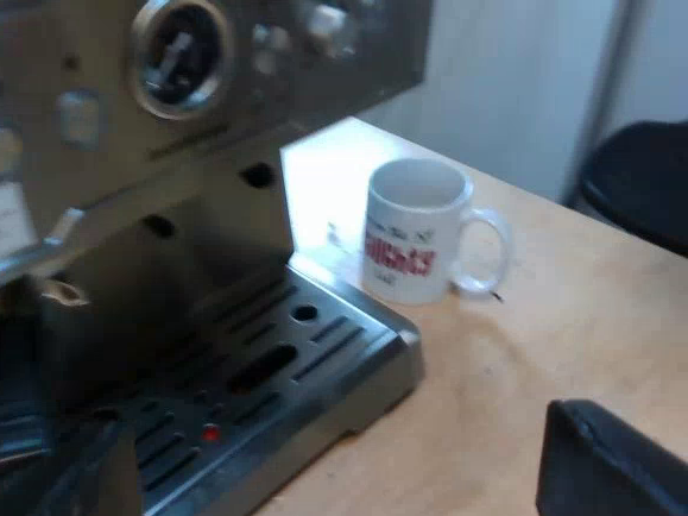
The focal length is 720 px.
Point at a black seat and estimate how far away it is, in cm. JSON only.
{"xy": [641, 178], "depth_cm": 110.9}
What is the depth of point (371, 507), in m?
0.440
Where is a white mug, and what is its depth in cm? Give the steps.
Position in the image: (415, 232)
Opposite edges: (366, 231), (510, 231)
Span in pixels = 510 − 366 = 144 px
Real span ≈ 11.1 cm
Distance from the camera = focal length × real span ÷ span in pixels = 720 × 11.1 ÷ 144 = 55.5 cm
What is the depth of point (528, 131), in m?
1.447
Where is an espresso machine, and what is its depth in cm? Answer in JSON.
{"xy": [165, 71], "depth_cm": 25.8}
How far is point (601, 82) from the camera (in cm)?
130.6
